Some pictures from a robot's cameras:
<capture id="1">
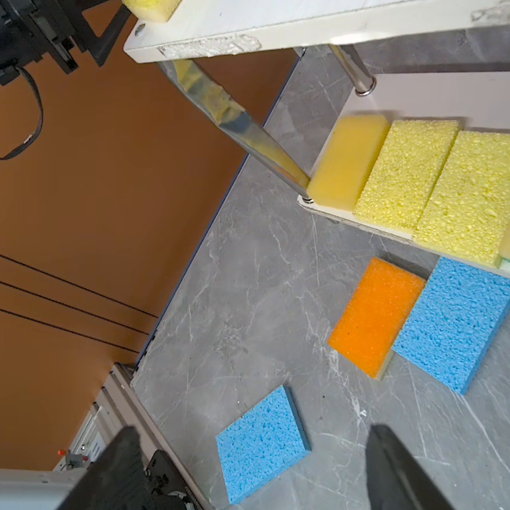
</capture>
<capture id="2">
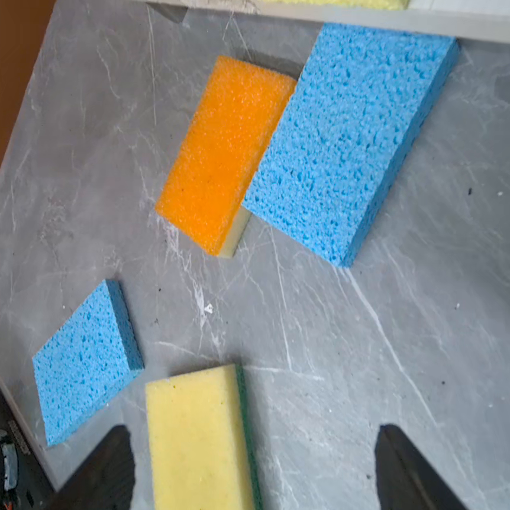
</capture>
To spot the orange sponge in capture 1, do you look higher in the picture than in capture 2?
no
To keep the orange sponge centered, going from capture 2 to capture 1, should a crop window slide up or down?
down
